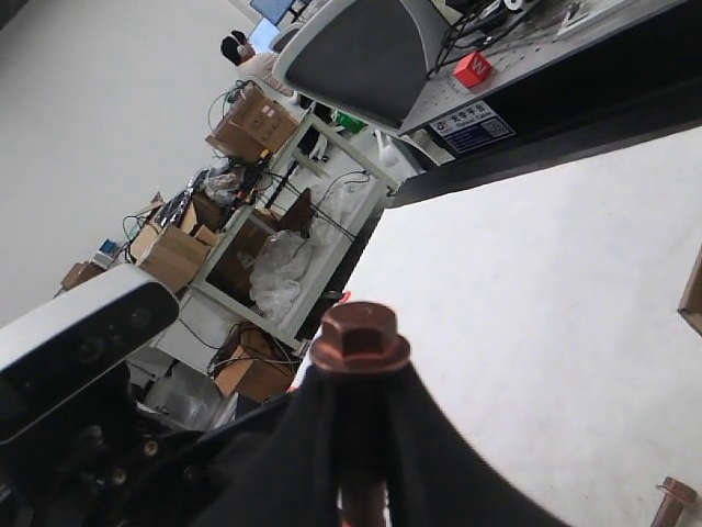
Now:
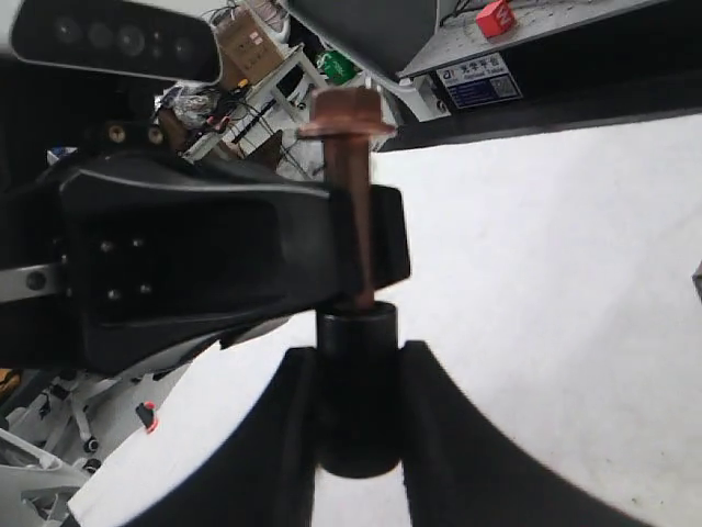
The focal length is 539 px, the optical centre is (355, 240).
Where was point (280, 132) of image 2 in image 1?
[307, 190]
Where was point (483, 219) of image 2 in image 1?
[492, 266]
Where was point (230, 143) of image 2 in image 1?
[263, 209]
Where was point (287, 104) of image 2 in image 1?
[310, 162]
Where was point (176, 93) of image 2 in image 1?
[204, 176]
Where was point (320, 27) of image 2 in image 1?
[321, 95]
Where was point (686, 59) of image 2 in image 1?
[658, 74]
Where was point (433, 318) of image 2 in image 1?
[459, 375]
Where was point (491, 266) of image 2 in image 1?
[505, 314]
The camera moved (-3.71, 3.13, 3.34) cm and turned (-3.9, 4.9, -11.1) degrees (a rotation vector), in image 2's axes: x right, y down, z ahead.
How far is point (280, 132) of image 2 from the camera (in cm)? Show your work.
In image 1: (307, 190)
Lens distortion: small
Corrected for the turn = (307, 190) rotated by (3.9, -4.9, 11.1) degrees = (274, 139)
Disparity in y = 139 − 132 = 7 px, too small to triangulate
Estimated depth ≈ 330.2 cm
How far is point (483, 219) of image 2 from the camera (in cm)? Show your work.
In image 1: (492, 266)
Lens distortion: small
Corrected for the turn = (492, 266) rotated by (3.9, -4.9, 11.1) degrees = (440, 250)
Disparity in x = 440 − 483 = -43 px
Pixels from centre = 440 − 355 = 85 px
Depth = (focal length × move right − pixels from centre × move ahead) ÷ disparity = (539 × (-3.71) − 85 × 3.34) ÷ (-43) = (-1999.69 − 283.9) ÷ (-43) = -2283.59 ÷ (-43) = 53.1 cm
